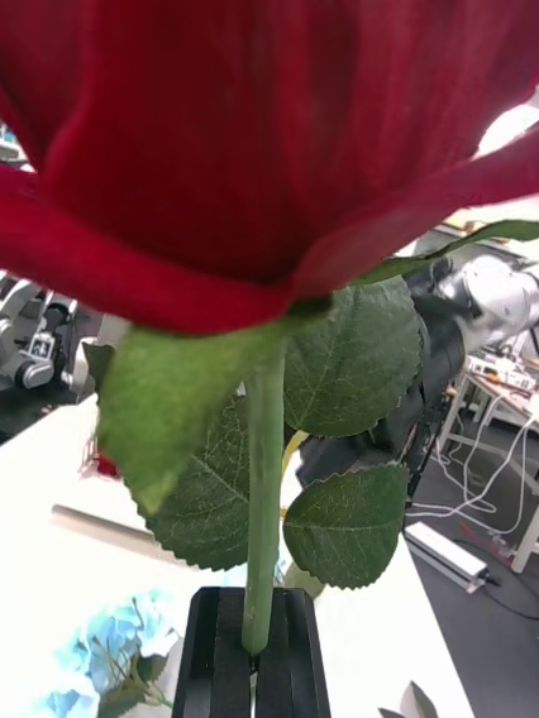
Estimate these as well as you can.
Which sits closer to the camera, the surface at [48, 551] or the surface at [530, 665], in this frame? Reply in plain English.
Depth-wise, of the surface at [48, 551] and the surface at [530, 665], the nearer is the surface at [48, 551].
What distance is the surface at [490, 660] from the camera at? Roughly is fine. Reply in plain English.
The distance from the camera to the surface at [490, 660] is 1.9 m.
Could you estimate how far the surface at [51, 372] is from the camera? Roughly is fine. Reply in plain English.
From the viewpoint of this photo, the surface at [51, 372] is 2.4 m away.
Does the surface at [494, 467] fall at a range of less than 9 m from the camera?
yep
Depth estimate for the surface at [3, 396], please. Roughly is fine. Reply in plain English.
The estimated depth of the surface at [3, 396] from the camera is 2.3 m.
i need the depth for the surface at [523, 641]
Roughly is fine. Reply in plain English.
The estimated depth of the surface at [523, 641] from the camera is 2.0 m.
